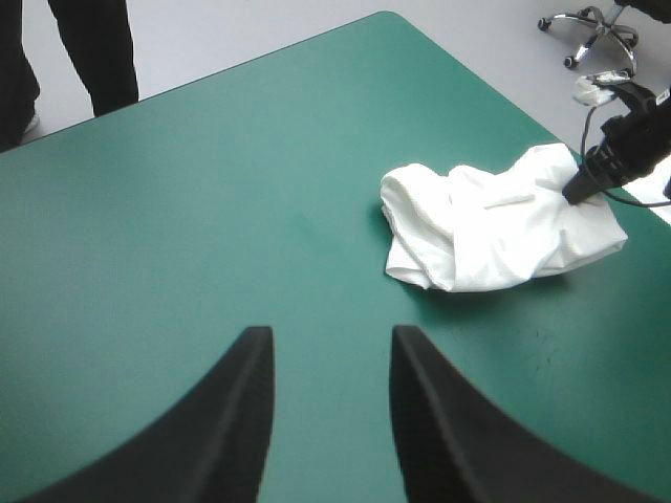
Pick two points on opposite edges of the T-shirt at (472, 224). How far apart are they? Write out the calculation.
Actual size ≈ 24.0 cm
Edge pixels: (392, 236), (608, 204)
Size in pixels = √((608 - 392)² + (236 - 204)²) = 218 px
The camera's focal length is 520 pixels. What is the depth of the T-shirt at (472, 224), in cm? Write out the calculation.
Depth = focal length × actual size / size in pixels = 520 × 24.0 / 218 = 57.2 cm
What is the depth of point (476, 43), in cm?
227.0
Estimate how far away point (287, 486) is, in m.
0.45
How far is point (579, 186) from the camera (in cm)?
56.3
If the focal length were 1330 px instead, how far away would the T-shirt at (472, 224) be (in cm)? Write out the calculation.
Depth = focal length × actual size / size in pixels = 1330 × 24.0 / 218 = 146.4 cm
